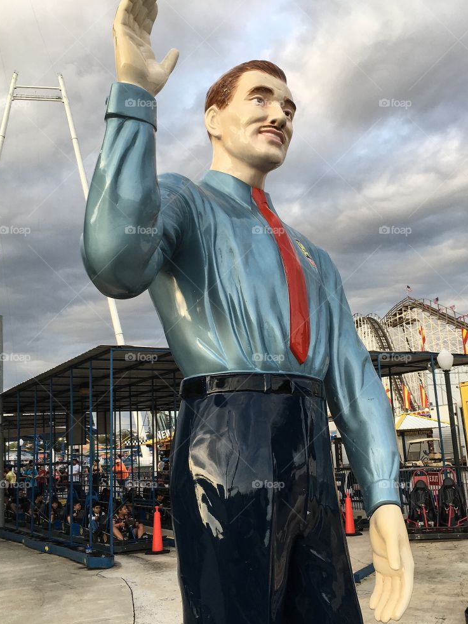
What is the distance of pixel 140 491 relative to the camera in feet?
55.0

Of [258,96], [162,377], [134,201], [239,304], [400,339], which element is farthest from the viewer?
[400,339]

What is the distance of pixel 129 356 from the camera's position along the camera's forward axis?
9.25 metres

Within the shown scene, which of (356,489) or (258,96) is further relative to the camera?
(356,489)

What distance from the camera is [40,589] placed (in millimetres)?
7883

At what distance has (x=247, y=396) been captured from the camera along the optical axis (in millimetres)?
1512

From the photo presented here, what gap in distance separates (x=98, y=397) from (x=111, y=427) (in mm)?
7008

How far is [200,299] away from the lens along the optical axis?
63.8 inches

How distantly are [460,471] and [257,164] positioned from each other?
1126 cm

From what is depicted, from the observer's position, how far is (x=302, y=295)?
67.6 inches

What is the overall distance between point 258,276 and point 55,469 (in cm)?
2246

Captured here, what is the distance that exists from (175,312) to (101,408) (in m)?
17.8

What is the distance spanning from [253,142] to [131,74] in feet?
1.74

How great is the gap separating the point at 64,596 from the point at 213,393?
7.00 meters

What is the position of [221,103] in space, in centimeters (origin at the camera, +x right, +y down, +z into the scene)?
(-4, -68, 195)

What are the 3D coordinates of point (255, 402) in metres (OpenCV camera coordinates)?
(0.06, 0.23, 1.51)

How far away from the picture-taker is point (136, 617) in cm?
636

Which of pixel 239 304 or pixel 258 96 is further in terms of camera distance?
pixel 258 96

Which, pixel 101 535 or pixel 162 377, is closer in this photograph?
pixel 101 535

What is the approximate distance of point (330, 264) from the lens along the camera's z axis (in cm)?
208

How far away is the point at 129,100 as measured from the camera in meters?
1.39

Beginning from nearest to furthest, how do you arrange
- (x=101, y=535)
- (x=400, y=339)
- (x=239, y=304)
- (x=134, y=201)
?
(x=134, y=201), (x=239, y=304), (x=101, y=535), (x=400, y=339)

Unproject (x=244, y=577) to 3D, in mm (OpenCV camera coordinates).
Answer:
(26, 632, 1403)
